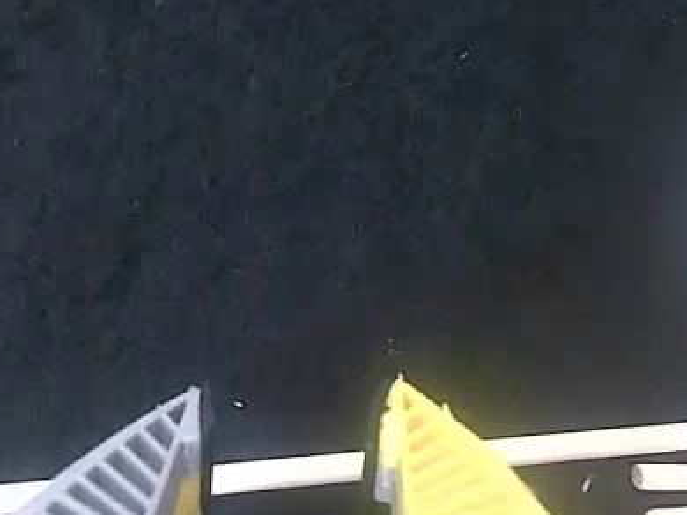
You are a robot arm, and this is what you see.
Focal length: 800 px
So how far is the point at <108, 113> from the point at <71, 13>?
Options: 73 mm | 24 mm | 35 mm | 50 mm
24 mm

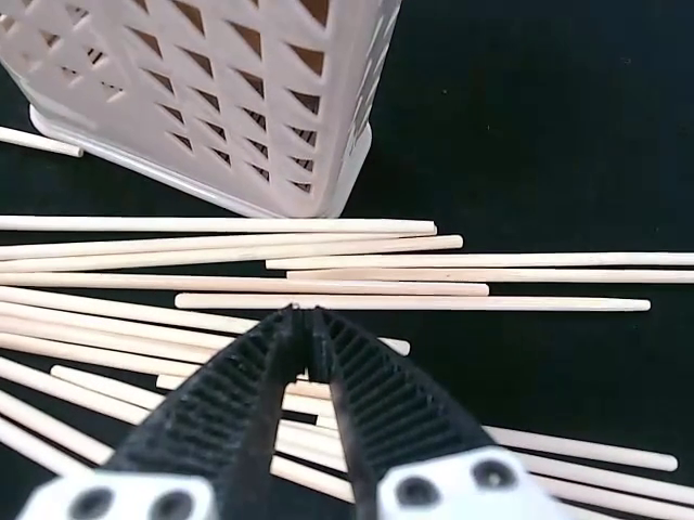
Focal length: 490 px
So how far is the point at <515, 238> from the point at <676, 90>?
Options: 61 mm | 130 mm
130 mm

